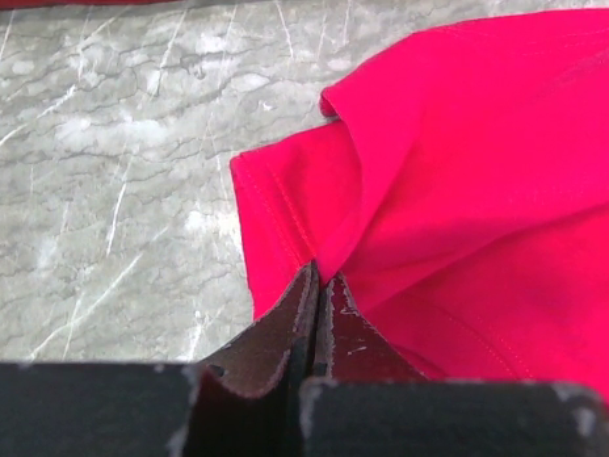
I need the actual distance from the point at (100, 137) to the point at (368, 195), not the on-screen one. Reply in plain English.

The distance from the point at (100, 137) to the point at (368, 195) is 5.1 inches.

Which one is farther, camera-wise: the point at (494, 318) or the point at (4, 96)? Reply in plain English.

Between the point at (494, 318) and the point at (4, 96), the object deeper in the scene is the point at (4, 96).

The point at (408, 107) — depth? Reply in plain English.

Measured from the camera, the point at (408, 107) is 7.3 inches away.

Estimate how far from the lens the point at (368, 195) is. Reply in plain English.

The z-distance from the camera to the point at (368, 195) is 6.6 inches.

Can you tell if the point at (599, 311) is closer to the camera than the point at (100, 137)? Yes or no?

Yes

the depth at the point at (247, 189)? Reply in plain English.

Looking through the camera, the point at (247, 189) is about 8.2 inches away.

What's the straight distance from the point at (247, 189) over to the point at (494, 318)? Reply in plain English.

Going straight from the point at (247, 189) to the point at (494, 318) covers 4.3 inches.

